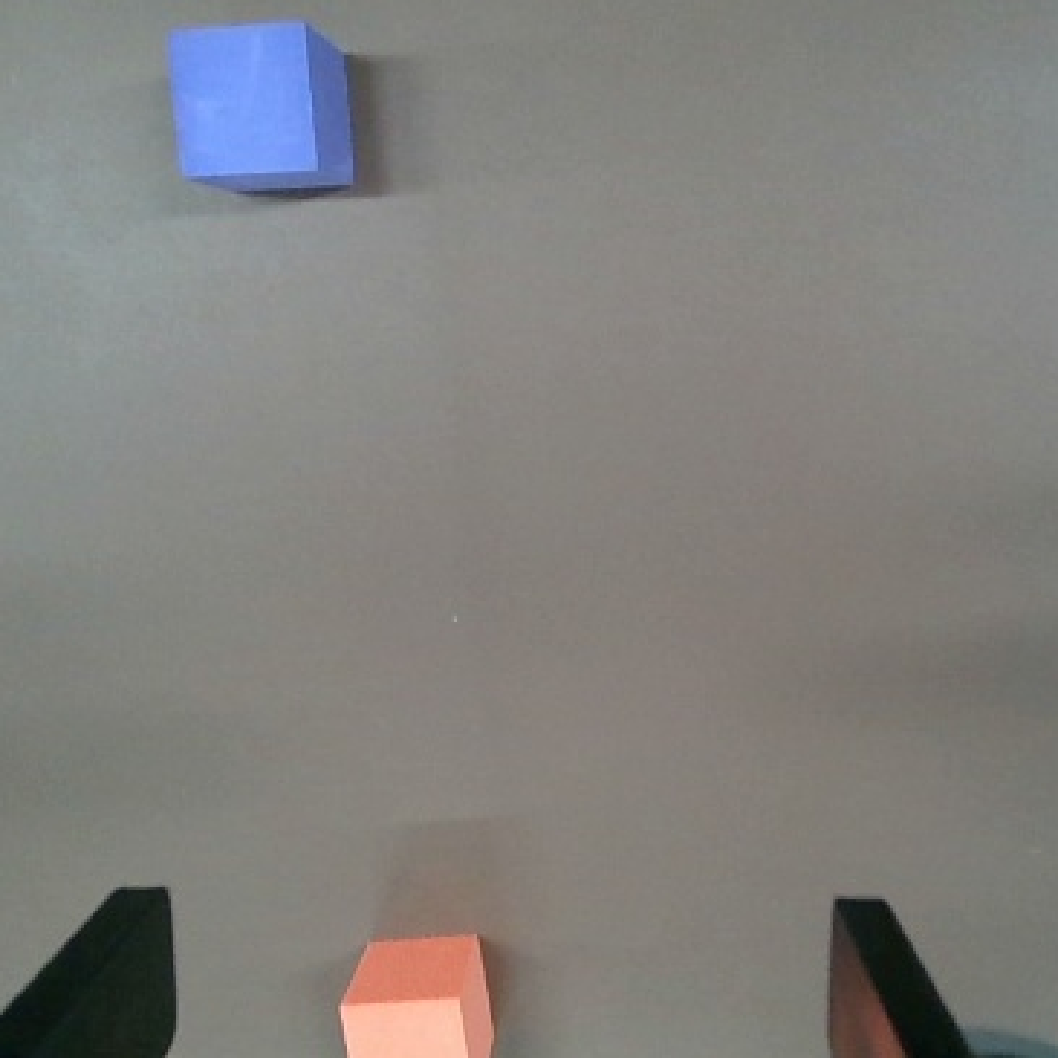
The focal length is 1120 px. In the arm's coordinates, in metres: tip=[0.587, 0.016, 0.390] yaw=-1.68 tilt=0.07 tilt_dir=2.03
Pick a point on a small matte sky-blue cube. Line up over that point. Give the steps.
Small matte sky-blue cube: pixel (261, 88)
Where the gripper would land: (605, 507)
Gap right in the picture ~ -0.140 m
Gap up in the picture ~ 0.188 m
Picture right, in the arm's axes = (cos(yaw), sin(yaw)) = (cos(-1.68), sin(-1.68)) = (-0.109, -0.994)
Picture up, in the arm's axes = (-sin(yaw), cos(yaw)) = (0.994, -0.109)
Move = gap right * picture right + gap up * picture up = -0.140 * (-0.109, -0.994) + 0.188 * (0.994, -0.109) = (0.202, 0.119) m
Target = tip + move = (0.587, 0.016) + (0.202, 0.119) = (0.789, 0.135) m
Distance to move = sqrt(0.202**2 + 0.119**2) = 0.234 m
Lined up already (within 0.02 m)? 0.234 >= 0.02, so no
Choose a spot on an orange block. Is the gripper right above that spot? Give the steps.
Orange block: pixel (414, 1010)
Where the gripper would land: (605, 507)
Gap right in the picture ~ -0.092 m
Gap up in the picture ~ -0.241 m
Picture right, in the arm's axes = (cos(yaw), sin(yaw)) = (cos(-1.68), sin(-1.68)) = (-0.109, -0.994)
Picture up, in the arm's axes = (-sin(yaw), cos(yaw)) = (0.994, -0.109)
Move = gap right * picture right + gap up * picture up = -0.092 * (-0.109, -0.994) + (-0.241) * (0.994, -0.109) = (-0.230, 0.118) m
Target = tip + move = (0.587, 0.016) + (-0.230, 0.118) = (0.357, 0.134) m
Distance to move = sqrt((-0.230)**2 + 0.118**2) = 0.259 m
Lined up (within 0.02 m)? 0.259 >= 0.02, so no
